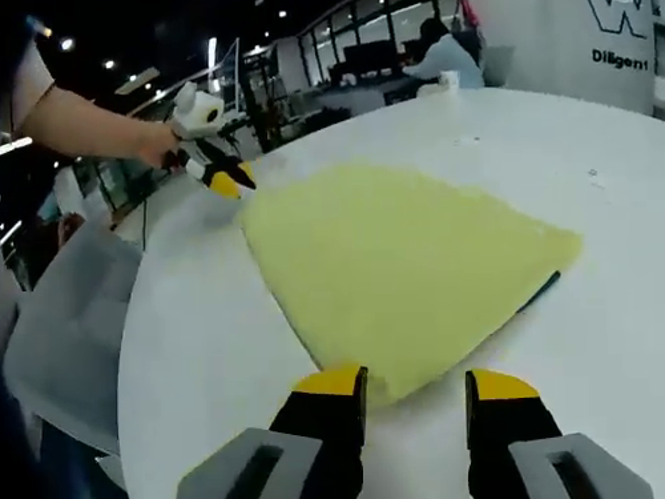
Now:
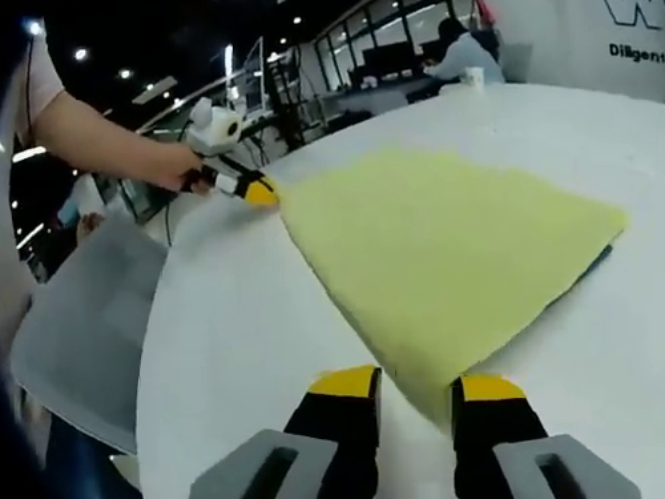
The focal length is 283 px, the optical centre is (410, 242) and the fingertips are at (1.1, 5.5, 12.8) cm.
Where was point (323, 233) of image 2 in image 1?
[282, 249]
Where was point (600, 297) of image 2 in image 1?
[540, 324]
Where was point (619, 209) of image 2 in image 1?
[573, 235]
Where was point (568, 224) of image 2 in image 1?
[514, 249]
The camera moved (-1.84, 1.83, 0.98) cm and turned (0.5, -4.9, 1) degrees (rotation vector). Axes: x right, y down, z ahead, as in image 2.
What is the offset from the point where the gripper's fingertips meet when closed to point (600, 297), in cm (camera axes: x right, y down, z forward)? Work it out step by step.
Match in image 1: (540, 324)
Lens distortion: significant, but it mostly cancels in the depth
With the camera's turn undone = (540, 324) rotated by (-0.5, 4.9, -1) degrees = (573, 328)
Parallax in y = 328 - 297 = 31 px
Pixels from centre = 328 - 242 = 86 px
Depth = (focal length * move down - pixels from centre * move ahead) / parallax = (283 * 1.83 - 86 * 0.98) / 31 = (517.89 - 84.28) / 31 = 433.61 / 31 = 14.0 cm
Right of the camera: about 11.4 cm
Down from the camera: about 3.3 cm
Offset = (right, down, depth) - fingertips = (11.4, 3.3, 14.0) - (1.1, 5.5, 12.8) = (10.3, -2.2, 1.2) cm
Between the fingers? no
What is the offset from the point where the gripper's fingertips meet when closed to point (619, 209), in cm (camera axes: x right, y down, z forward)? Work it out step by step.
Match in image 1: (573, 235)
Lens distortion: too large to triangulate
Estimated depth: about 19.6 cm
Right of the camera: about 18.1 cm
Down from the camera: about -2.8 cm
Offset = (right, down, depth) - fingertips = (18.1, -2.8, 19.6) - (1.1, 5.5, 12.8) = (17.0, -8.3, 6.8) cm
Between the fingers? no
